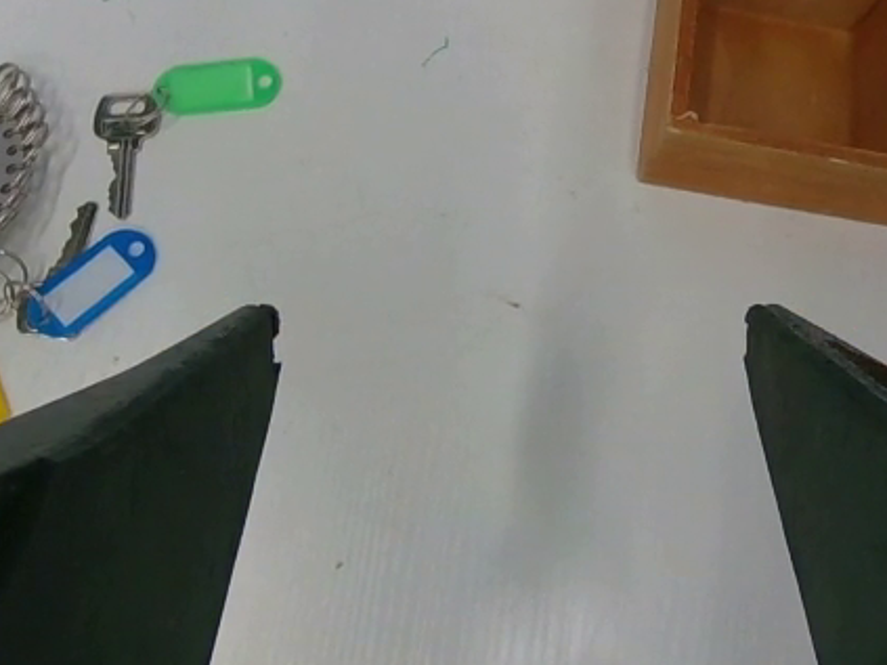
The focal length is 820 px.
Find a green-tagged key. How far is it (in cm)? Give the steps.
Pixel: (221, 87)
Endpoints: (155, 91), (279, 81)
Span in pixels = sqrt((279 - 155)^2 + (91 - 81)^2) = 124 px
Actual span ≈ 4.7 cm
Distance = focal length * actual span / span in pixels = 820 * 4.7 / 124 = 31.1 cm
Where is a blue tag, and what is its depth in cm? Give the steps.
Pixel: (72, 298)
Endpoints: (34, 330), (147, 237)
Span in pixels = sqrt((147 - 34)^2 + (330 - 237)^2) = 146 px
Actual span ≈ 5.0 cm
Distance = focal length * actual span / span in pixels = 820 * 5.0 / 146 = 28.1 cm
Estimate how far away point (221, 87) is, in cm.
32.2
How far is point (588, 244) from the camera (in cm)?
31.9
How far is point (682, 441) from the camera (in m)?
0.298
